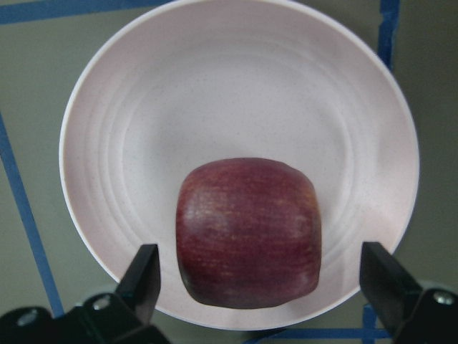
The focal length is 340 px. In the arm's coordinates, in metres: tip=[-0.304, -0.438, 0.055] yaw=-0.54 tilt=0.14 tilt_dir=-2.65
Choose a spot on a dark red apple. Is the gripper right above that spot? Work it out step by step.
Dark red apple: at (248, 221)
Where the gripper would land: (258, 252)
Error right in the image: about -0.004 m
Error up in the image: about 0.022 m
Image right, in the arm's axes = (cos(yaw), sin(yaw)) = (cos(-0.54), sin(-0.54)) = (0.858, -0.514)
Image up, in the arm's axes = (-sin(yaw), cos(yaw)) = (0.514, 0.858)
Move = error right * image right + error up * image up = -0.004 * (0.858, -0.514) + 0.022 * (0.514, 0.858) = (0.008, 0.021) m
New position = tip + move = (-0.304, -0.438) + (0.008, 0.021) = (-0.296, -0.417) m
Length of the move = sqrt(0.008^2 + 0.021^2) = 0.022 m
Lined up (within 0.02 m)? 0.022 >= 0.02, so no
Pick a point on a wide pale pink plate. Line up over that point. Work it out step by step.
Wide pale pink plate: at (201, 82)
Where the gripper would land: (258, 252)
Error right in the image: about -0.034 m
Error up in the image: about 0.074 m
Image right, in the arm's axes = (cos(yaw), sin(yaw)) = (cos(-0.54), sin(-0.54)) = (0.858, -0.514)
Image up, in the arm's axes = (-sin(yaw), cos(yaw)) = (0.514, 0.858)
Move = error right * image right + error up * image up = -0.034 * (0.858, -0.514) + 0.074 * (0.514, 0.858) = (0.009, 0.081) m
New position = tip + move = (-0.304, -0.438) + (0.009, 0.081) = (-0.295, -0.357) m
Length of the move = sqrt(0.009^2 + 0.081^2) = 0.081 m
Lined up before moving (within 0.02 m)? 0.081 >= 0.02, so no
